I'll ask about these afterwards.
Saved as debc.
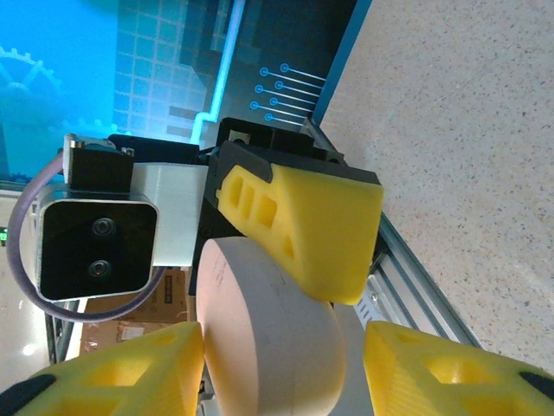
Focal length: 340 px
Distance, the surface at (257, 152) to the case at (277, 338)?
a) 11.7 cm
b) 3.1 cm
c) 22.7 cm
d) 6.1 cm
d) 6.1 cm
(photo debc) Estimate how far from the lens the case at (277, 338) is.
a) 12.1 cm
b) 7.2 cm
b) 7.2 cm
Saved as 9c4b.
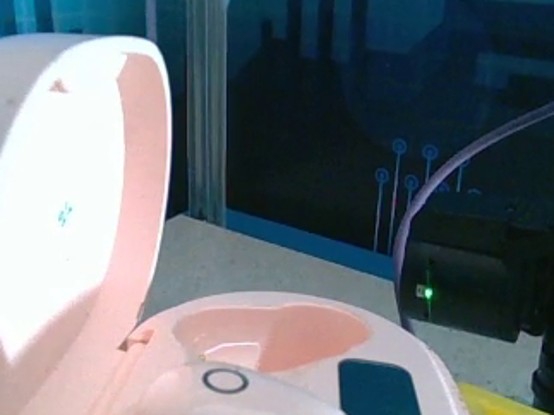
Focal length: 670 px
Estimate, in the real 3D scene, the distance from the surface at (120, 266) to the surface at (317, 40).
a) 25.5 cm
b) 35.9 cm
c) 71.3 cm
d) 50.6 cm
c) 71.3 cm
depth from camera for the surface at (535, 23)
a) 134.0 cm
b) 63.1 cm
b) 63.1 cm
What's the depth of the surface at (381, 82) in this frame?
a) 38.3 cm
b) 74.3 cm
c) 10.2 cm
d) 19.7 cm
b) 74.3 cm
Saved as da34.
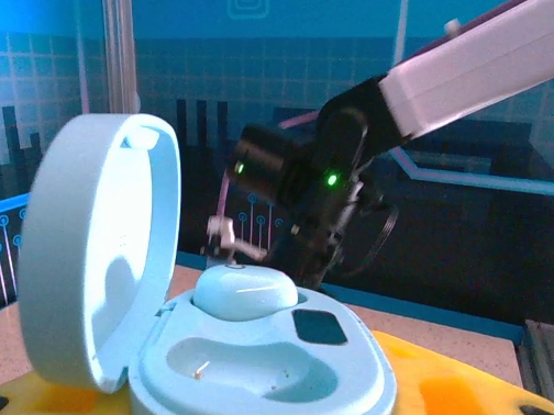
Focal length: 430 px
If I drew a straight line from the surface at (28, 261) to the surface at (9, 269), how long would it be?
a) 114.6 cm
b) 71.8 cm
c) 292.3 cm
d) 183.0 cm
b) 71.8 cm
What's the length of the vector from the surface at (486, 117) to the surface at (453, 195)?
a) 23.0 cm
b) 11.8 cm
b) 11.8 cm
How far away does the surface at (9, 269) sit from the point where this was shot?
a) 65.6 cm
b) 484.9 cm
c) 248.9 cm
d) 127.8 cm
a) 65.6 cm
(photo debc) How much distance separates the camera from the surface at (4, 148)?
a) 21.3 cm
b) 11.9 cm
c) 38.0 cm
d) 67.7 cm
d) 67.7 cm
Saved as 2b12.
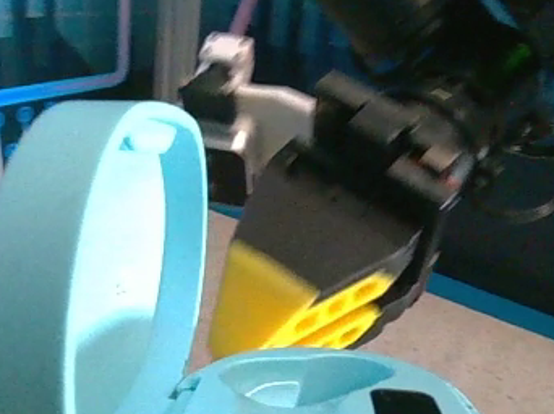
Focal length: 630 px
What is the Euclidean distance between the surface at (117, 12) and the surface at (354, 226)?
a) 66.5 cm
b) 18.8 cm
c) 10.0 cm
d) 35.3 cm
a) 66.5 cm
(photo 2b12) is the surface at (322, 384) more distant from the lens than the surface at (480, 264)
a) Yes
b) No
b) No
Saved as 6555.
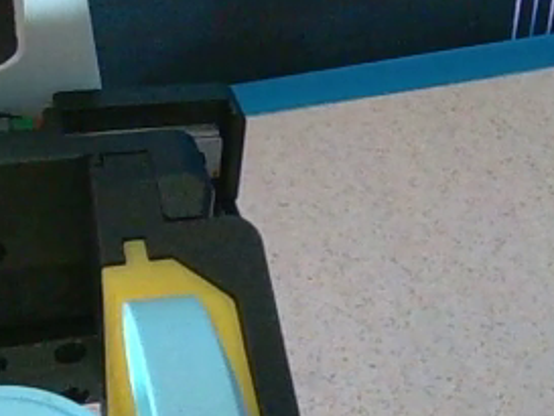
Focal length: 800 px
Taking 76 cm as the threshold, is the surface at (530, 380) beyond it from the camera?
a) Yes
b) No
b) No
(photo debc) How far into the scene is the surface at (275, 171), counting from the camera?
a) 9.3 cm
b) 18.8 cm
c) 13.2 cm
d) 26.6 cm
a) 9.3 cm
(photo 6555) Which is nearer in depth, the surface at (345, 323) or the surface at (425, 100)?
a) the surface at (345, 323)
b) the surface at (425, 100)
a) the surface at (345, 323)
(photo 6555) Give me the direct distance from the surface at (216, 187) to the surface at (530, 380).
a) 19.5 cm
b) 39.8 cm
b) 39.8 cm
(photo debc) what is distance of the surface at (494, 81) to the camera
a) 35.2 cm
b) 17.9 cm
a) 35.2 cm
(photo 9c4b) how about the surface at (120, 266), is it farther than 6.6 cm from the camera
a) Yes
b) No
a) Yes
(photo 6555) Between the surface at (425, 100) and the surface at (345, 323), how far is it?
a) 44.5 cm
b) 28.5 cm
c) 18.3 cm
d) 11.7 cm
b) 28.5 cm
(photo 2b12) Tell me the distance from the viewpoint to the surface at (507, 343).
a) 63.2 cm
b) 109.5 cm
a) 63.2 cm
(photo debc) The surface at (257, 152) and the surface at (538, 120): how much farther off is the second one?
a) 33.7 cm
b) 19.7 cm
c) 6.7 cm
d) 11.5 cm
b) 19.7 cm
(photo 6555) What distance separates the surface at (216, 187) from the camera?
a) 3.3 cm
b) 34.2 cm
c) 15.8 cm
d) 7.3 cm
c) 15.8 cm
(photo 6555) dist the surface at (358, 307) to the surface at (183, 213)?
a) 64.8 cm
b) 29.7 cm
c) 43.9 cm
c) 43.9 cm
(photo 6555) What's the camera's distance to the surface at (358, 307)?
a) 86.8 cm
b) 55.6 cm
b) 55.6 cm
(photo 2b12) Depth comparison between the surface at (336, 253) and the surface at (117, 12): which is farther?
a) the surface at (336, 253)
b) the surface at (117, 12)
b) the surface at (117, 12)
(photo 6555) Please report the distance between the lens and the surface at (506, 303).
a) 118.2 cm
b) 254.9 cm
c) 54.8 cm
c) 54.8 cm
